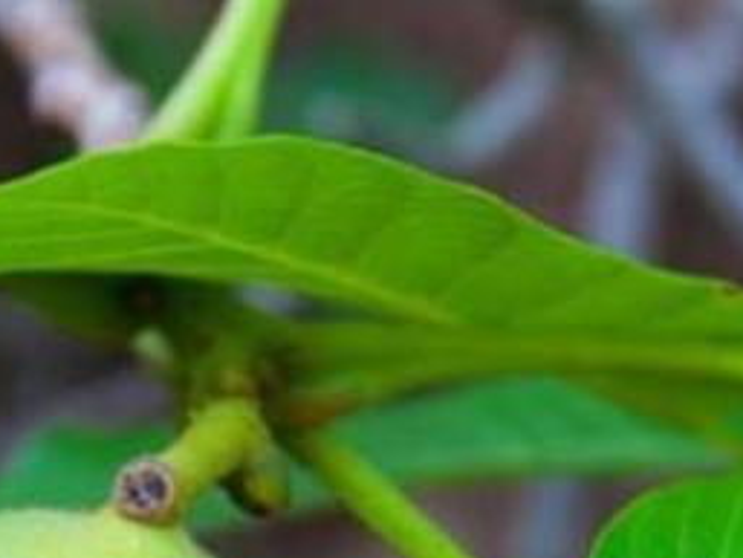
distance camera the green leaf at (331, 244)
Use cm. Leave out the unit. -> 34.6
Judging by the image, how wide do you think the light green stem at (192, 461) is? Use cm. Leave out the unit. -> 0.5
